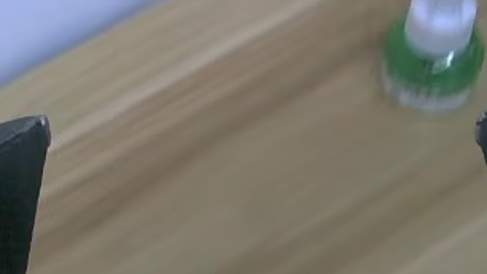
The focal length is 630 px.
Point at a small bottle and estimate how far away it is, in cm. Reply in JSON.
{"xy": [432, 66], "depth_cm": 27.5}
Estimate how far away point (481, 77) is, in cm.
28.7
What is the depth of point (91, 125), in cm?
32.5
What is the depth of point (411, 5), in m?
0.27
